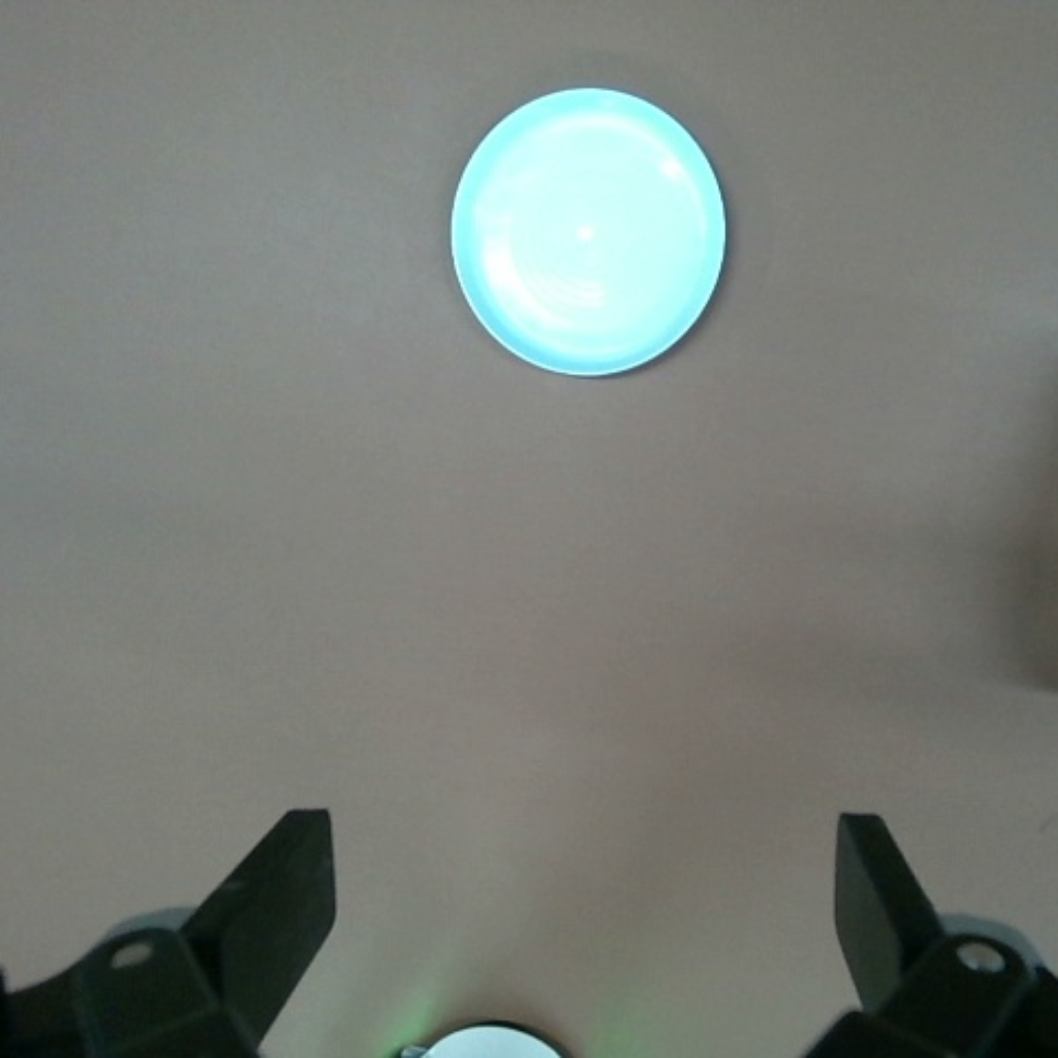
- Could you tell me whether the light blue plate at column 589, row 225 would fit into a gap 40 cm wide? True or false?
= True
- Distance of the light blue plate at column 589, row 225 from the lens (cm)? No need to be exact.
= 58
